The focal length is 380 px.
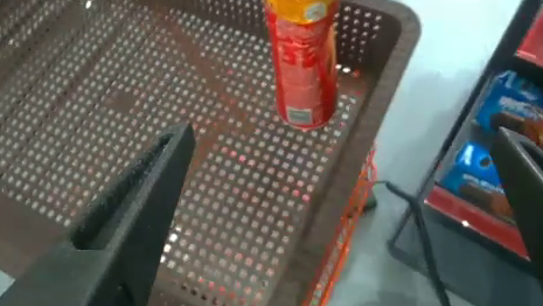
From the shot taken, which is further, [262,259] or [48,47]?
[48,47]

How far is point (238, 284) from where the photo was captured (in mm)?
337

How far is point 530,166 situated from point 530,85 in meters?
0.57

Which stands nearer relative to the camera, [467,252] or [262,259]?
[262,259]

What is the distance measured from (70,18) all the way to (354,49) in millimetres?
343

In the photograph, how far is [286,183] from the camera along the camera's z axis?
0.37 metres

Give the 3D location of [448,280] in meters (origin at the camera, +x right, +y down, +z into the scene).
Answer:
(0.441, 0.319, 0.899)

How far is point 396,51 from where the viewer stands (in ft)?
1.05

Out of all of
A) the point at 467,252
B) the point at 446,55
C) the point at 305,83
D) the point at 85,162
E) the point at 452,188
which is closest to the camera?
the point at 305,83

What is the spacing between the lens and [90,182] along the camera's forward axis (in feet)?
1.28

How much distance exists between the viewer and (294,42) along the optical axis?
0.26 metres

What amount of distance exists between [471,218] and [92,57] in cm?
58.7

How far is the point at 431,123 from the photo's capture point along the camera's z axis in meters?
1.17

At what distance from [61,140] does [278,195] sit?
23.5cm

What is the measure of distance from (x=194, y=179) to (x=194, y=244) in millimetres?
66

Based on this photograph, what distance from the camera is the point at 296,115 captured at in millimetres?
355

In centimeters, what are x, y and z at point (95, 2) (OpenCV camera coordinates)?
(-21.2, -18.2, 48.9)

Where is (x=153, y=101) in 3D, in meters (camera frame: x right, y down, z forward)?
(-0.124, -0.055, 0.423)

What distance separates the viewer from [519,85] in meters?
0.56

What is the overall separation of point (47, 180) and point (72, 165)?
2.7 cm

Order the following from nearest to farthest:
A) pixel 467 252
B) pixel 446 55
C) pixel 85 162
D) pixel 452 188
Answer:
pixel 85 162, pixel 452 188, pixel 467 252, pixel 446 55

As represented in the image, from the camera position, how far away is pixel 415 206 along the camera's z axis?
98.7 centimetres

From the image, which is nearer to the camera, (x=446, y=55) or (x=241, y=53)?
(x=241, y=53)
